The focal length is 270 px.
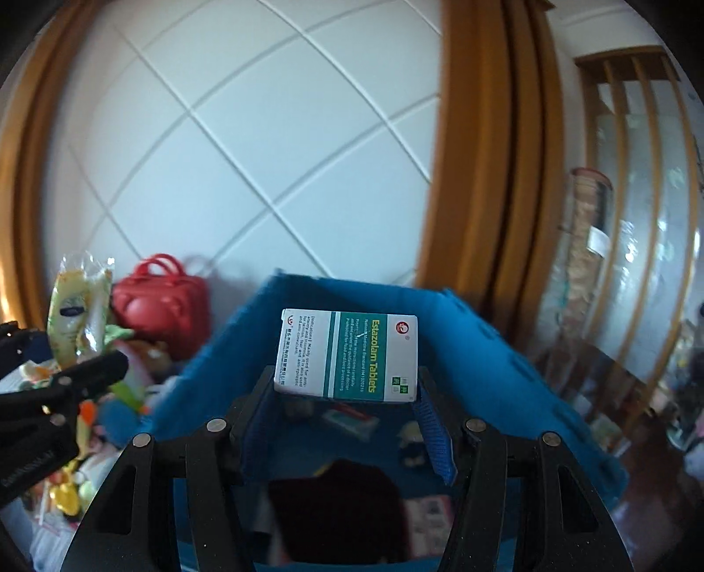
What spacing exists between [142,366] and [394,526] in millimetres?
574

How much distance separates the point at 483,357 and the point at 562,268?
725mm

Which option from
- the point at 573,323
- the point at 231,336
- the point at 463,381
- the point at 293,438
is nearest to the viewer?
the point at 231,336

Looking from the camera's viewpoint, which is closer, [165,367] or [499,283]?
[165,367]

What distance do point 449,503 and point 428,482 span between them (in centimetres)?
9.7

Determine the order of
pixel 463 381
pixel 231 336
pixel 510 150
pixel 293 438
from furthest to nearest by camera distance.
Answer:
pixel 510 150 → pixel 293 438 → pixel 463 381 → pixel 231 336

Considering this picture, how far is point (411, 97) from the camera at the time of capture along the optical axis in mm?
639

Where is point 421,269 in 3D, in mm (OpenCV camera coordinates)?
(207, -87, 735)

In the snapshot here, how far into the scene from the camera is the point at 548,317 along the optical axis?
78.7 cm

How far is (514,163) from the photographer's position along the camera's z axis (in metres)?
0.623

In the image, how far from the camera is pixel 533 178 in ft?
2.054

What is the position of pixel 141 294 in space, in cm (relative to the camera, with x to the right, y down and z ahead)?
(-54.2, -1.7, 56.7)

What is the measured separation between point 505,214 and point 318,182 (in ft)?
1.839

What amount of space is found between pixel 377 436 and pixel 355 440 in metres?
0.050

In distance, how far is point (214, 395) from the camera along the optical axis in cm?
23.9

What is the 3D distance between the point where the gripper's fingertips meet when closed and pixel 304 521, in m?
0.284

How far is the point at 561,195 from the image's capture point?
659 millimetres

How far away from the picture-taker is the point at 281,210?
71.2 centimetres

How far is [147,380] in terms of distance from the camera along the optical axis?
1.502 ft

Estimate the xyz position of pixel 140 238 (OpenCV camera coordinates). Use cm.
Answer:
(-64.7, -19.6, 65.3)

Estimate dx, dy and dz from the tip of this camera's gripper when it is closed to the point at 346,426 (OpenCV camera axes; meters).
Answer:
(-0.002, 0.232, 0.409)

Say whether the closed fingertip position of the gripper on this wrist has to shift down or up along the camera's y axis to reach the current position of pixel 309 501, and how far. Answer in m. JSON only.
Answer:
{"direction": "down", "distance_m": 0.232}

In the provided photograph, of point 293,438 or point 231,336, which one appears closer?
point 231,336

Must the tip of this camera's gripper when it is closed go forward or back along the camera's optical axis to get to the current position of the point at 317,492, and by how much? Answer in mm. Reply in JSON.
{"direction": "forward", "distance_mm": 175}

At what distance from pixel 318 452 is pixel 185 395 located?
0.372 meters

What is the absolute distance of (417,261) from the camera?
81.9 centimetres

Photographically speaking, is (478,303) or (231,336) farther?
(478,303)
